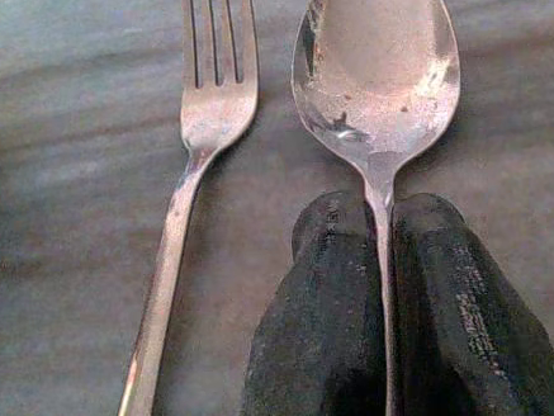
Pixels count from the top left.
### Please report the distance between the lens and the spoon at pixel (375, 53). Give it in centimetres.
12.6

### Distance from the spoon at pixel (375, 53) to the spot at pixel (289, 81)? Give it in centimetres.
2.6

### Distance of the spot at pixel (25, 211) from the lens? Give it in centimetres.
14.4

